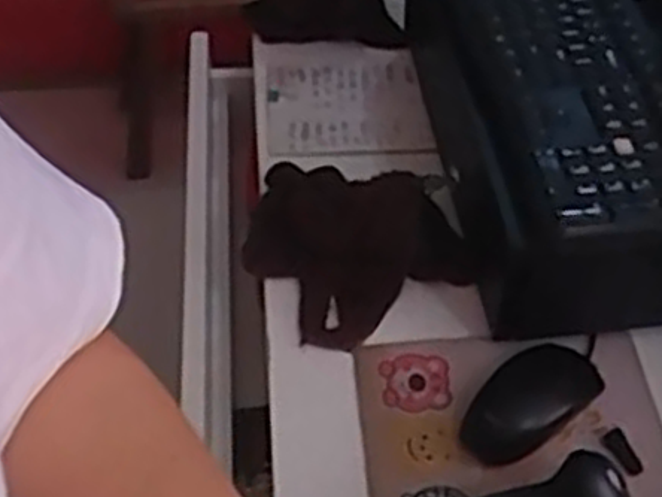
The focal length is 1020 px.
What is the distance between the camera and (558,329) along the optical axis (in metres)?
0.723

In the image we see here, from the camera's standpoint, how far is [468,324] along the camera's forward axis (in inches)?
30.31

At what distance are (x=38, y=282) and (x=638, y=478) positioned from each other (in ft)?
1.524

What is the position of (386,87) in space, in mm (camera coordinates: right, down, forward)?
(56, -149, 964)

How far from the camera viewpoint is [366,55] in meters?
0.991

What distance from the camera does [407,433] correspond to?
27.28 inches

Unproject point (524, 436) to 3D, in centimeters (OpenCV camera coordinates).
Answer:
(13.2, 12.7, 67.6)

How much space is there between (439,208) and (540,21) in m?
0.168

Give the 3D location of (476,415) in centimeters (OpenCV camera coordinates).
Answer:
(9.9, 11.2, 67.5)

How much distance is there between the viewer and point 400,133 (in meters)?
0.906

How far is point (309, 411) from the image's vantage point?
28.31 inches

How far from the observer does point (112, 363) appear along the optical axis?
370mm

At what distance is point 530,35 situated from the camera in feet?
2.576

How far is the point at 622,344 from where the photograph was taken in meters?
0.734

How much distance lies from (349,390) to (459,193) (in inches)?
7.49

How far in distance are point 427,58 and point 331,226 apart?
0.234 meters
